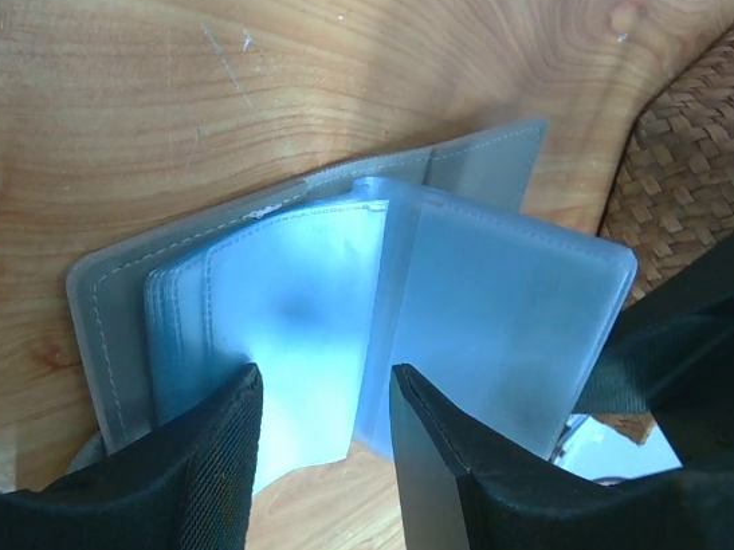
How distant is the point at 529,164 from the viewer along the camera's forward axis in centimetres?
22.7

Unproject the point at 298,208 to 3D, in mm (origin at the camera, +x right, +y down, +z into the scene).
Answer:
(-16, -15, 135)

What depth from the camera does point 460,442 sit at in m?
0.091

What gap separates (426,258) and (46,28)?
10.2 centimetres

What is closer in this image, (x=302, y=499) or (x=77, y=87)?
(x=77, y=87)

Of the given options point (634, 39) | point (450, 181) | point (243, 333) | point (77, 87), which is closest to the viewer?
point (77, 87)

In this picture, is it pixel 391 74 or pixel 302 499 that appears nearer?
pixel 391 74

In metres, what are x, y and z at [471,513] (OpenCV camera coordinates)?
(0.012, 0.027, 0.066)

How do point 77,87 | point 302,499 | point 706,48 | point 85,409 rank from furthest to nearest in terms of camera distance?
point 706,48
point 302,499
point 85,409
point 77,87

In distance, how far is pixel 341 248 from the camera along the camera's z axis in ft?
0.496

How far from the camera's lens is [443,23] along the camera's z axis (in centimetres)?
15.4

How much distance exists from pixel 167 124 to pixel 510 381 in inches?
4.29

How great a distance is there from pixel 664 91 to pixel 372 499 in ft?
0.919

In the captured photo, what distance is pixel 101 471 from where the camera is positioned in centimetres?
7.5

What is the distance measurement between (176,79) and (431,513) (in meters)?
0.083

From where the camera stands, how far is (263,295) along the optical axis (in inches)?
5.39

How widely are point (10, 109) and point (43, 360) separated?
0.151ft

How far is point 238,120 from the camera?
114 millimetres

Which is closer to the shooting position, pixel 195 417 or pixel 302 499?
pixel 195 417

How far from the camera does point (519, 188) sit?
0.227m

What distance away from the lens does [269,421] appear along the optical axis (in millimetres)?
161

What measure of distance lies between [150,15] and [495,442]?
8.7 centimetres

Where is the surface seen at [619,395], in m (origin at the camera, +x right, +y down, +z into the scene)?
(0.079, 0.038, 0.188)
